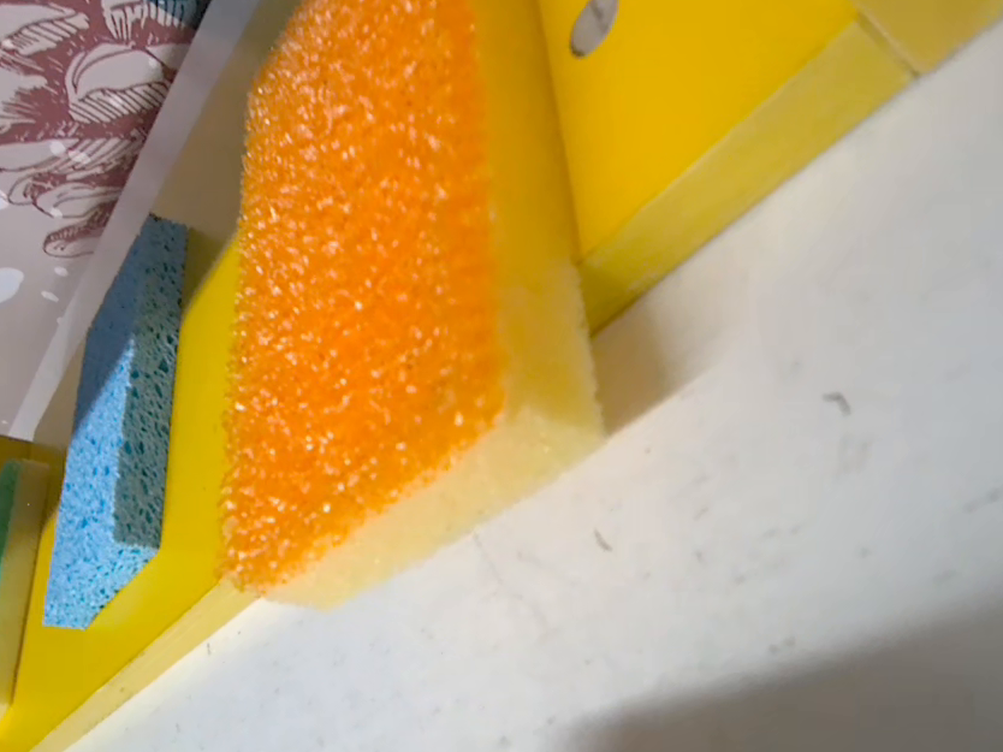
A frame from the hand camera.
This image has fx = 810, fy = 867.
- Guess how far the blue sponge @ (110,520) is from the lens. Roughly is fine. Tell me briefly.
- The camera depth at the blue sponge @ (110,520) is 9 in.
